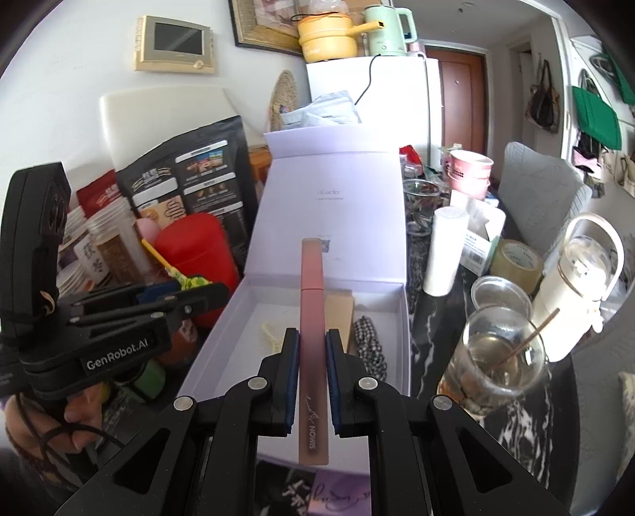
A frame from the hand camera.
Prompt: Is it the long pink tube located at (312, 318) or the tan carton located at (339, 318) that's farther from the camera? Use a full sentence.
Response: Looking at the long pink tube located at (312, 318) and the tan carton located at (339, 318), the one further back is the tan carton.

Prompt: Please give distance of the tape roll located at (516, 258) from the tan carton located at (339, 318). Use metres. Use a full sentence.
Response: Taking depth into account, the tape roll located at (516, 258) and the tan carton located at (339, 318) are 0.334 metres apart.

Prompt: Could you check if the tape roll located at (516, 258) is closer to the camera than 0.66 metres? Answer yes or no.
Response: yes

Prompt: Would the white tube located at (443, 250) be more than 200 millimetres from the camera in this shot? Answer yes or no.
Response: yes

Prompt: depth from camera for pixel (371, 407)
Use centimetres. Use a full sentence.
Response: The depth of pixel (371, 407) is 7.0 centimetres.

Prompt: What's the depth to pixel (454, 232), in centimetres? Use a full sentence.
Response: From where the picture was taken, pixel (454, 232) is about 27.2 centimetres away.

